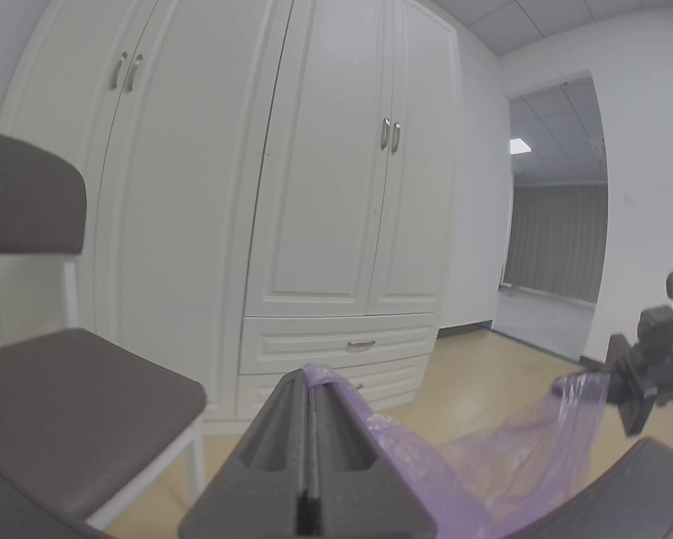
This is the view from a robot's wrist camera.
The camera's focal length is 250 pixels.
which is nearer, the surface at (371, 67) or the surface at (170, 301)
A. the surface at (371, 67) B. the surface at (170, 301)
B. the surface at (170, 301)

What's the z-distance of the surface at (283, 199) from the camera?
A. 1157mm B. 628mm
B. 628mm

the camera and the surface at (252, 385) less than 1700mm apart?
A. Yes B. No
A. Yes

